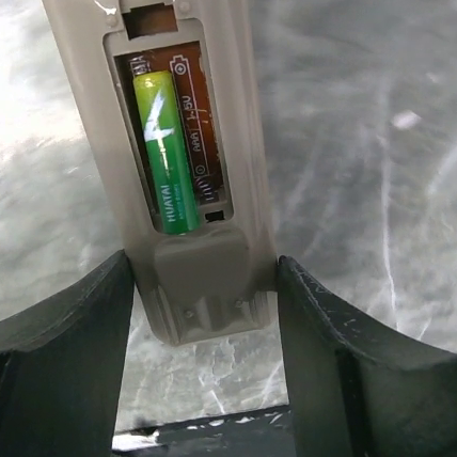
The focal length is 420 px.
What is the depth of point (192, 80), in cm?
11.0
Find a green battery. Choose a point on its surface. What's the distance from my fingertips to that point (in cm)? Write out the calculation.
Where the fingertips would meet: at (209, 263), depth ≈ 14.9 cm
Green battery: at (155, 91), depth ≈ 10.7 cm
Forward = object depth - fingertip depth = 10.7 - 14.9 = -4.2 cm
Right of the fingertips ≈ -1.2 cm
Down from the fingertips ≈ -4.9 cm
Distance = sqrt(forward^2 + right^2 + down^2) = sqrt((-4.2)^2 + (-1.2)^2 + (-4.9)^2) = 6.6 cm
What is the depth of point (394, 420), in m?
0.054
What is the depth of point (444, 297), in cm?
18.0
